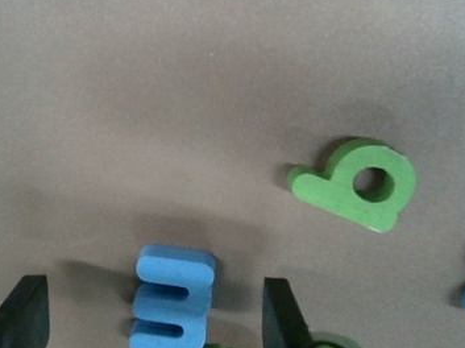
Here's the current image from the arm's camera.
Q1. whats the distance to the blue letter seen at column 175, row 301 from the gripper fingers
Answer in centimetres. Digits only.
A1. 1.1

